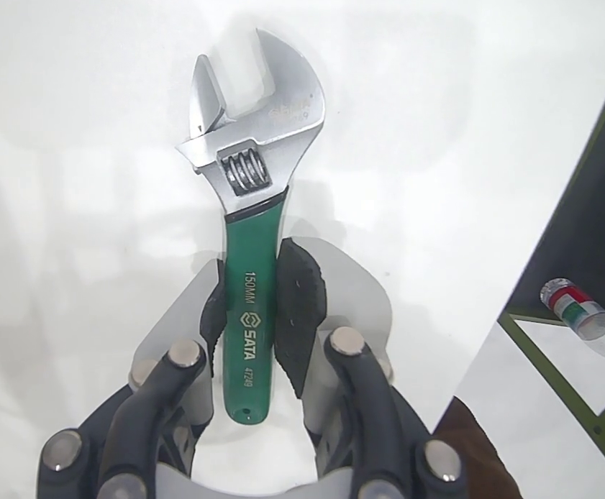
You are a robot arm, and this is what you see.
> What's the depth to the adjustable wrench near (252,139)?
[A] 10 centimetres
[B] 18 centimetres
[A]
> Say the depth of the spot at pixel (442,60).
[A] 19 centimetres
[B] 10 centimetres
[B]
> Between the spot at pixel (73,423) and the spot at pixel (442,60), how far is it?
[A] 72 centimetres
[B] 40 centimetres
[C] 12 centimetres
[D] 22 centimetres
[D]
